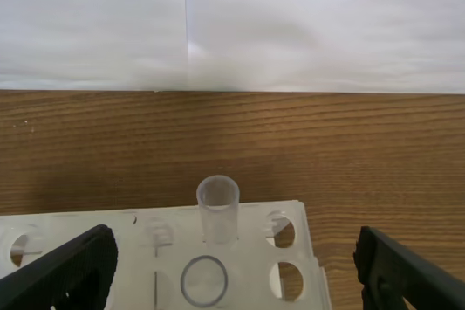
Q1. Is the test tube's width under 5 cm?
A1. Yes.

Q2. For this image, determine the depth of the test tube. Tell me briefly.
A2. The z-distance from the camera to the test tube is 15.7 cm.

